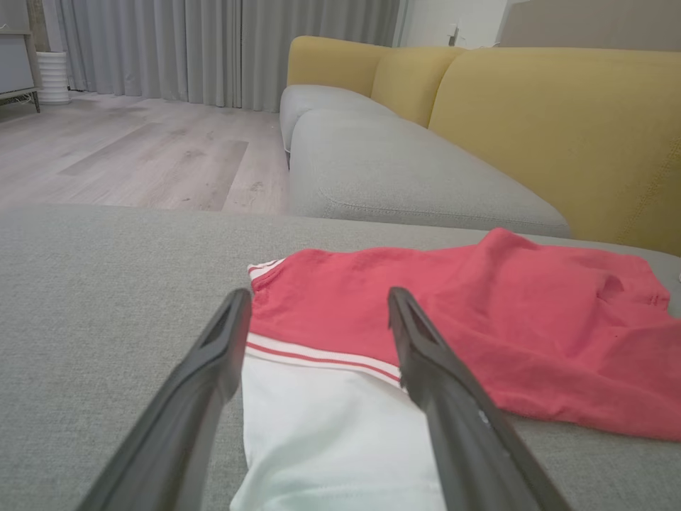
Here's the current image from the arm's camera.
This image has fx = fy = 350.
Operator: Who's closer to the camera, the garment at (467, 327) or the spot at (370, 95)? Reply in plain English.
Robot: Of the garment at (467, 327) and the spot at (370, 95), the one in front from the camera's view is the garment at (467, 327).
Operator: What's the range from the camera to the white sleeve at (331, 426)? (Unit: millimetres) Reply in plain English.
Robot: From the lens, the white sleeve at (331, 426) is about 186mm away.
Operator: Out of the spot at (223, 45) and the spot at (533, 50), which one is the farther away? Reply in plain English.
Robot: Of the spot at (223, 45) and the spot at (533, 50), the camera is farther from the spot at (223, 45).
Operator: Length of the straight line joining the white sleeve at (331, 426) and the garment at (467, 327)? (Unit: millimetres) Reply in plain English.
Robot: The white sleeve at (331, 426) and the garment at (467, 327) are 115mm apart.
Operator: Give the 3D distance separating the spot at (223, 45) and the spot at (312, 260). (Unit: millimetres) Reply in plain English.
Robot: The vector from the spot at (223, 45) to the spot at (312, 260) has a length of 3631mm.
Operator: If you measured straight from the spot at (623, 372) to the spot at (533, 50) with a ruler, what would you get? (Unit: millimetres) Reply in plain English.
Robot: In the real scene, the spot at (623, 372) and the spot at (533, 50) are separated by 1159mm, point to point.
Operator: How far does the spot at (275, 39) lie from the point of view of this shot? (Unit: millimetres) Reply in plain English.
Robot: The distance from the camera to the spot at (275, 39) is 3225mm.
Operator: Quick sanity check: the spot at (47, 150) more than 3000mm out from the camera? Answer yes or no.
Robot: no
